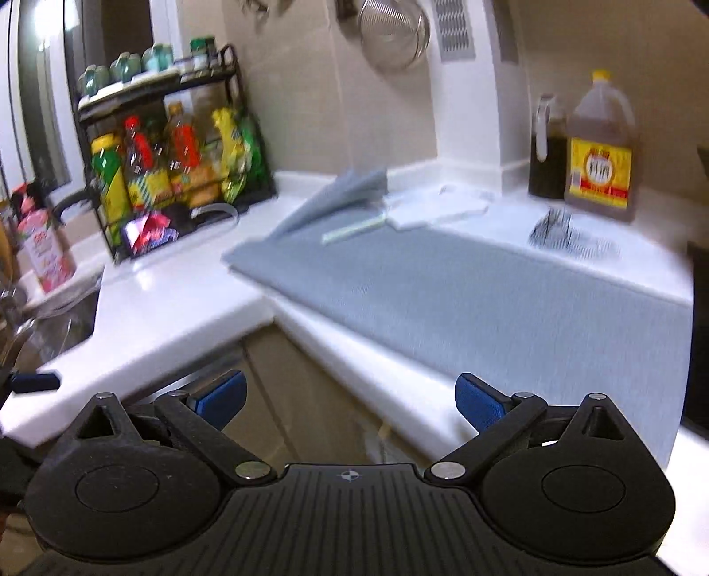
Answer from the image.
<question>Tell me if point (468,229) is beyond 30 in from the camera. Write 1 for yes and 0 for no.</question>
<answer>0</answer>
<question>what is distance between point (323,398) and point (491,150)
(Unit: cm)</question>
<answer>51.1 cm.</answer>
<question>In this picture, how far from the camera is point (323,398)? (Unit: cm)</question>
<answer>45.1 cm.</answer>
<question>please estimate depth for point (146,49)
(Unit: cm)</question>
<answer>60.1 cm.</answer>
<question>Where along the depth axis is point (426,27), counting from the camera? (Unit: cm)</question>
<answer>43.4 cm.</answer>
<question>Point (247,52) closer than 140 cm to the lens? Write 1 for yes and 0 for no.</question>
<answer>1</answer>
